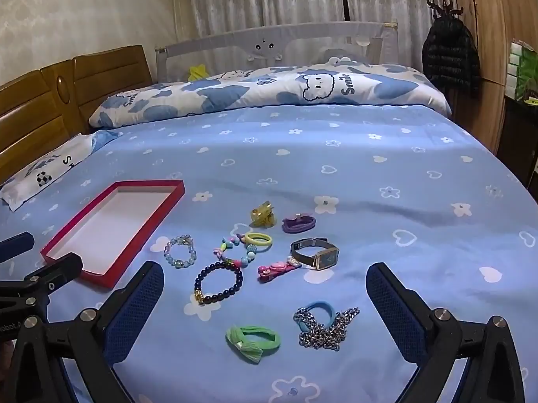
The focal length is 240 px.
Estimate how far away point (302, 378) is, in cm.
16.8
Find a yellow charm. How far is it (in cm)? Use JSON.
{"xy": [262, 215], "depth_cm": 38.0}
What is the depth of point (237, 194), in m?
0.48
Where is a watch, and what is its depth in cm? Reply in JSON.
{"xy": [325, 257], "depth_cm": 28.5}
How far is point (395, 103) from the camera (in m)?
0.95
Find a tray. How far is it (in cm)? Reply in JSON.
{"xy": [109, 231], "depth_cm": 40.4}
